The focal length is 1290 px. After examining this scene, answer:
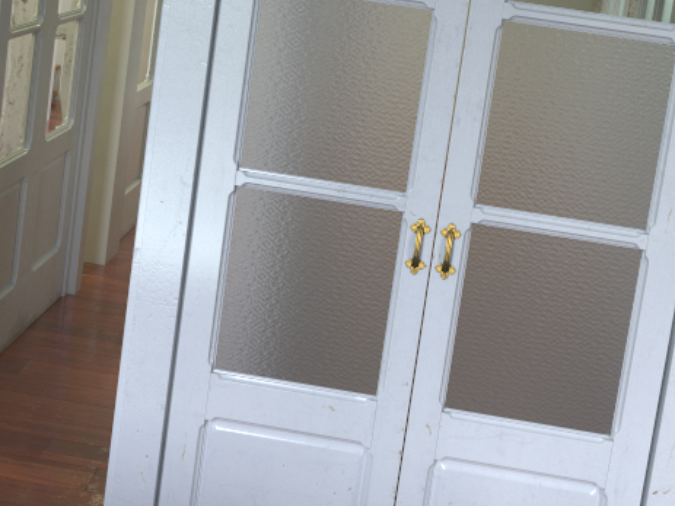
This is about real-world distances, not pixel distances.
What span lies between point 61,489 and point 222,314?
1.26m

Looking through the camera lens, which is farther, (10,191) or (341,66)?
(10,191)

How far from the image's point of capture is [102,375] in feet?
15.3

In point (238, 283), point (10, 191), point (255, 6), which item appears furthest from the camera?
point (10, 191)

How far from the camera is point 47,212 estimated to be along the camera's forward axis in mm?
4988

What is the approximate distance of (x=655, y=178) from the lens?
2660mm

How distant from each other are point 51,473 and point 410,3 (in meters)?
2.00

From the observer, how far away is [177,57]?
8.76 feet

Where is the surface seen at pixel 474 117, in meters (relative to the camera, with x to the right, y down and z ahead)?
(0.28, -0.28, 2.65)

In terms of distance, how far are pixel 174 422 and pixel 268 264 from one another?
41 centimetres

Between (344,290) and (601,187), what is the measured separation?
58 cm

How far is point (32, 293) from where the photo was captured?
4.96m

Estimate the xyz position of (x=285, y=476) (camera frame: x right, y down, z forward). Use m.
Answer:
(-0.11, 0.48, 2.91)

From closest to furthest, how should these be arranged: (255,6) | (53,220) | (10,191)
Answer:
(255,6), (10,191), (53,220)

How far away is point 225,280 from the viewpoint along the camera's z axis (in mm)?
2815

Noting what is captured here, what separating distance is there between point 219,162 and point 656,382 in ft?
3.36

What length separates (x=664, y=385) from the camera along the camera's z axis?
9.13ft

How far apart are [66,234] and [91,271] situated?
0.48 metres

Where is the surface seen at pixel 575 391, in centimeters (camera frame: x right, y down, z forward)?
(50, 29, 280)

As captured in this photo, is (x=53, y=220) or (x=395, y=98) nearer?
(x=395, y=98)

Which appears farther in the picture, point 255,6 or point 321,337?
point 321,337

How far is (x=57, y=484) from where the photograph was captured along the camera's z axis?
12.7 ft

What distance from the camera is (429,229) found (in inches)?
107
